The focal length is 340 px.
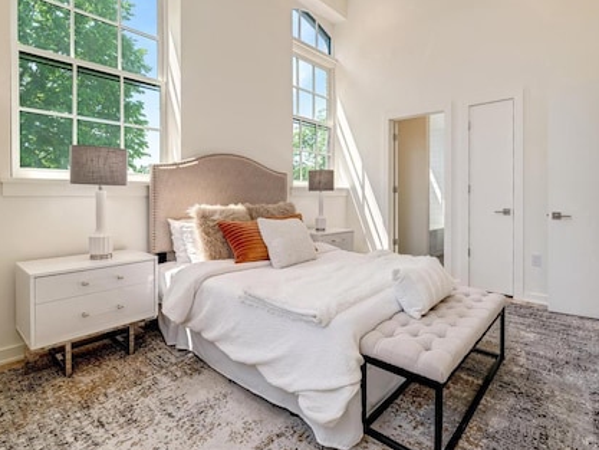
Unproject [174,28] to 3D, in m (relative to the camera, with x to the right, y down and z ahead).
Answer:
(-1.08, -1.76, 3.05)

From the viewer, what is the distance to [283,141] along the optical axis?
398 centimetres

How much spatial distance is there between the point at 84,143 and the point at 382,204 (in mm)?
3319

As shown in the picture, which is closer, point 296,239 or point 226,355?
point 226,355

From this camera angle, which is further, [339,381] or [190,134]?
[190,134]

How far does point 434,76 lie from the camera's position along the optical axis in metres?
3.84

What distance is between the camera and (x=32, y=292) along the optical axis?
82.8 inches

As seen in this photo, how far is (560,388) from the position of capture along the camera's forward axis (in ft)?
5.94

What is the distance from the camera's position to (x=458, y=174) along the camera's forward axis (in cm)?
370

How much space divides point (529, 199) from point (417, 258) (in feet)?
5.42

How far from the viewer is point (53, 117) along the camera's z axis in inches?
102

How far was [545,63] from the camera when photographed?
9.81ft

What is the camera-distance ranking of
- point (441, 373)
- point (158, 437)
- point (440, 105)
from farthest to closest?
point (440, 105), point (158, 437), point (441, 373)

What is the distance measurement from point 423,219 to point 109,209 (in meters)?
4.11

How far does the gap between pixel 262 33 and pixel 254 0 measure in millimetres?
327

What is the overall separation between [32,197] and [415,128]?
4593 mm

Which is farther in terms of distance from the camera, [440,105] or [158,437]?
[440,105]

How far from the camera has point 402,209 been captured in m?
5.23

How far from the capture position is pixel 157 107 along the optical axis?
3.12 metres

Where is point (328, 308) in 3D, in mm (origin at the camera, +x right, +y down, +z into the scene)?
(145, 371, 1578)

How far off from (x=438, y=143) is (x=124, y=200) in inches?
165

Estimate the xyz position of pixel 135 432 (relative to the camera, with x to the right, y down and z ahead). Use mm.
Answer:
(-728, 936, 1737)

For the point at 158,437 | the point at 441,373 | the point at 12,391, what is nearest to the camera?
the point at 441,373
